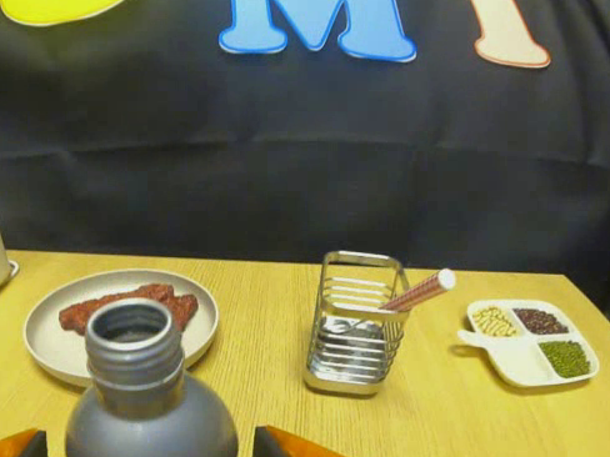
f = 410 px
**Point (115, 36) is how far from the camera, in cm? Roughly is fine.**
56

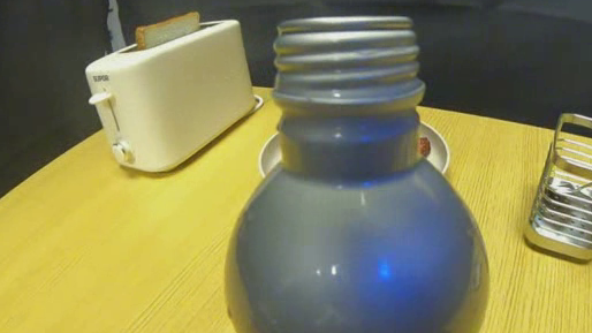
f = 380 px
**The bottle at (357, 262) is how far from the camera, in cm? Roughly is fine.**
7

